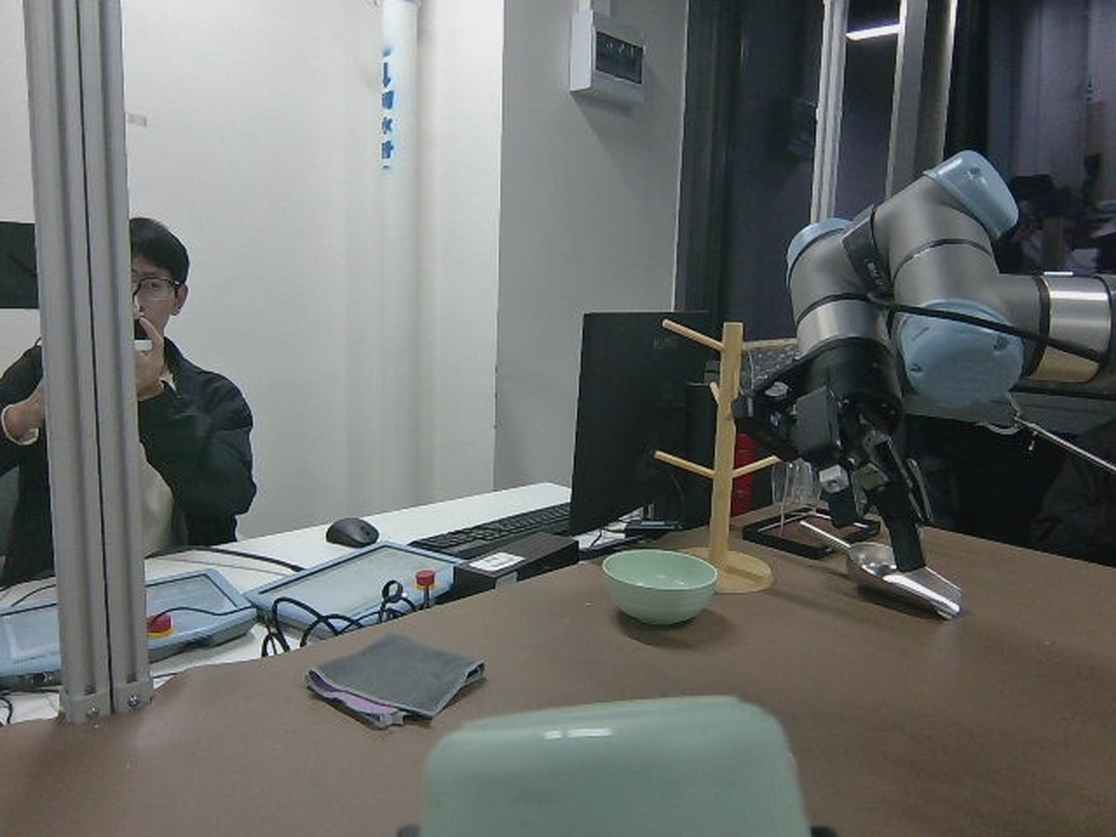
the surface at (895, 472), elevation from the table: 0.238 m
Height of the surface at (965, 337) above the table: 0.347 m
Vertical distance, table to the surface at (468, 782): 0.305 m
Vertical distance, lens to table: 0.371 m
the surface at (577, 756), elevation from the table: 0.310 m
